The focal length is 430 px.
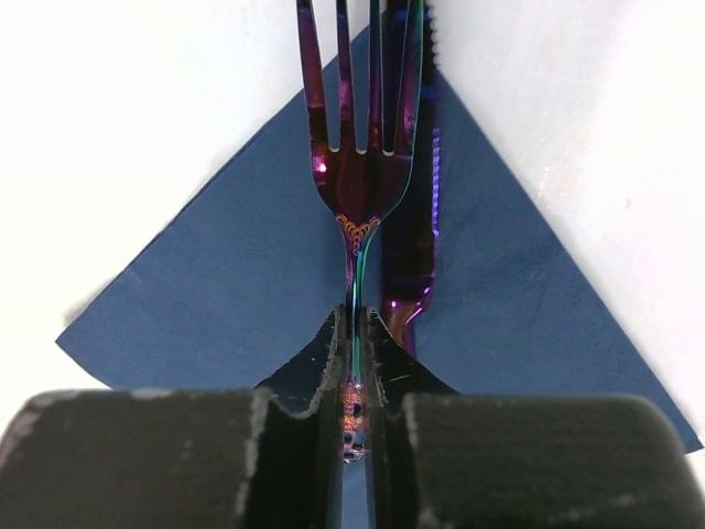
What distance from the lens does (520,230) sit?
0.485 feet

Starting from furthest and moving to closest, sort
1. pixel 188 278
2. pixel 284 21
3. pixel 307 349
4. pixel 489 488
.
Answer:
pixel 188 278 → pixel 284 21 → pixel 307 349 → pixel 489 488

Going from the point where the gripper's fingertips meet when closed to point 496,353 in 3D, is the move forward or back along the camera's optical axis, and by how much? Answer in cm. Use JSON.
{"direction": "forward", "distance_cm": 2.2}

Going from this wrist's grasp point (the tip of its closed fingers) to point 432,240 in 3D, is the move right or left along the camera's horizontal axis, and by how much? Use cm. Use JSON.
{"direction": "right", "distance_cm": 2.7}

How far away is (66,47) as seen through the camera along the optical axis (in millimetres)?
145

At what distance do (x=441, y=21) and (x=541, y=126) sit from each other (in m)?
0.044

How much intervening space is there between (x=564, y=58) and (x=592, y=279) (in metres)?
0.074

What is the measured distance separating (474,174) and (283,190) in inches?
2.60

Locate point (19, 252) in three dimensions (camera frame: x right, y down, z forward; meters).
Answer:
(-0.149, -0.006, 0.188)

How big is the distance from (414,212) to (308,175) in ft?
0.127

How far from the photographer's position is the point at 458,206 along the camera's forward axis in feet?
0.484

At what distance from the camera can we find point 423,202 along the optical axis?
0.145 m

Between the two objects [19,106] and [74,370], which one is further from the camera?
[74,370]

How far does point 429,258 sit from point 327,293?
0.043 meters

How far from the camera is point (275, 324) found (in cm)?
18.1

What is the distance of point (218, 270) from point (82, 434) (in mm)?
146

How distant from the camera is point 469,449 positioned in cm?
3.2

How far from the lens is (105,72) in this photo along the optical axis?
0.480ft

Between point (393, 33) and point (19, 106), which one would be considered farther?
point (19, 106)

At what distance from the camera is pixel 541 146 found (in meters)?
0.135

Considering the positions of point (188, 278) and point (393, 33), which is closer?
point (393, 33)

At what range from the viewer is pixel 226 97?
0.144 meters

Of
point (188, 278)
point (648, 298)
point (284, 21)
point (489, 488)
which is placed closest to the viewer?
point (489, 488)

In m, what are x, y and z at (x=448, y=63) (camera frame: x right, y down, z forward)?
(0.028, -0.061, 0.129)

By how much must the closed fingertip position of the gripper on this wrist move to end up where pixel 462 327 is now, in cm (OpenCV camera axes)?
(4.2, 0.7, 1.9)

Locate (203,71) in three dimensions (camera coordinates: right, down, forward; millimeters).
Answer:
(-51, -65, 141)

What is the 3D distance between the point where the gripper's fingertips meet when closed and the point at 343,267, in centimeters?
2.3
